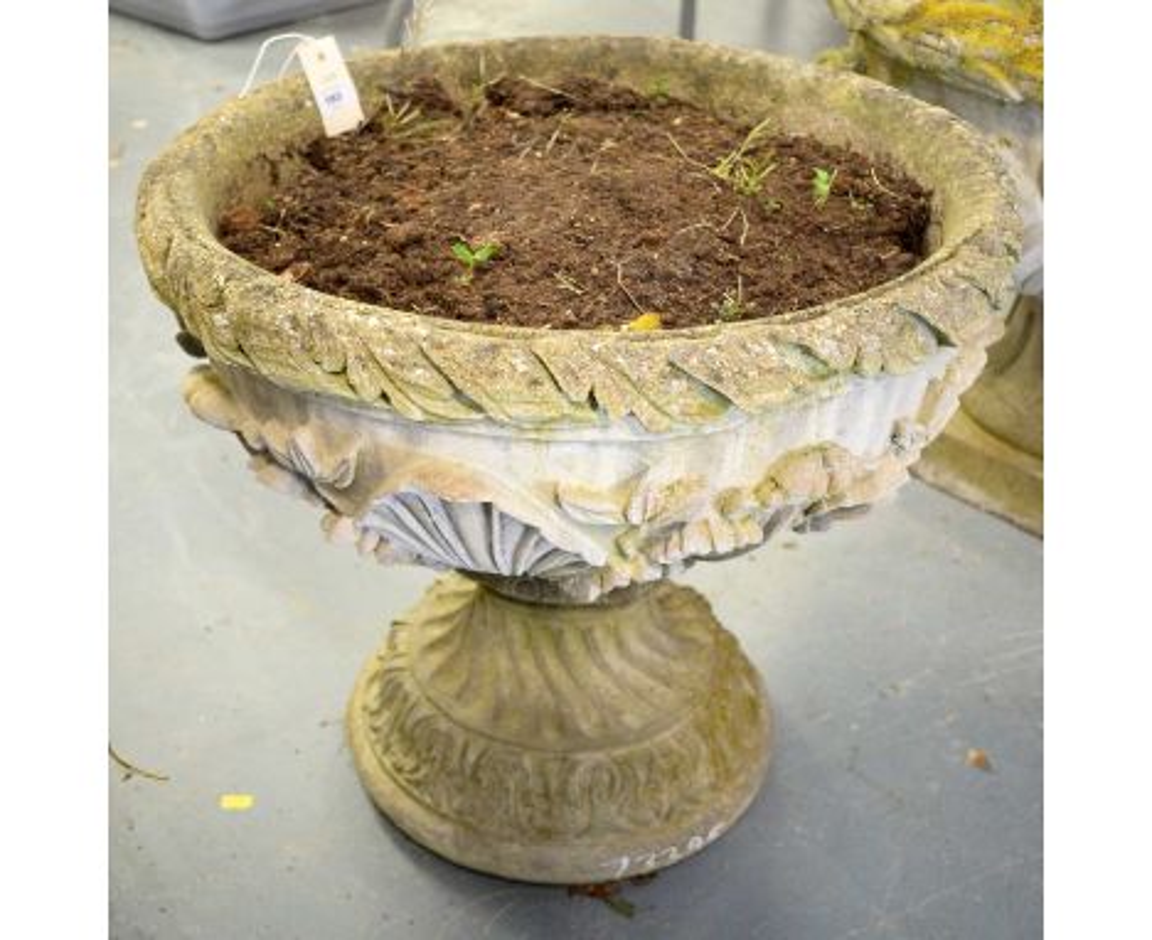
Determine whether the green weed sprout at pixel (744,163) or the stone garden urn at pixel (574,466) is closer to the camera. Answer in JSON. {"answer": "stone garden urn"}
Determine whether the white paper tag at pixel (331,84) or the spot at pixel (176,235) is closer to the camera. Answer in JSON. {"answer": "spot at pixel (176,235)"}
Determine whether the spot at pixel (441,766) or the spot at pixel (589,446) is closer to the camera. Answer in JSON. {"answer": "spot at pixel (589,446)"}
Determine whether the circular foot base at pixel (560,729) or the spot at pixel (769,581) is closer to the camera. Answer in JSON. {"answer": "circular foot base at pixel (560,729)"}
